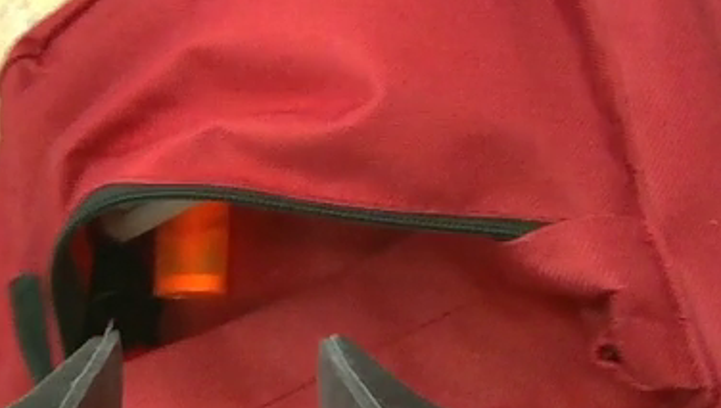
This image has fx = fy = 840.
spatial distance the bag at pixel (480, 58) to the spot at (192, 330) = 13.7 centimeters
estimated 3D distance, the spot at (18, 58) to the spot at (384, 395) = 30.5 centimeters
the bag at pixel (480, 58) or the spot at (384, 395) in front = The spot at (384, 395)
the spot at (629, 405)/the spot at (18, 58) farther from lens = The spot at (18, 58)
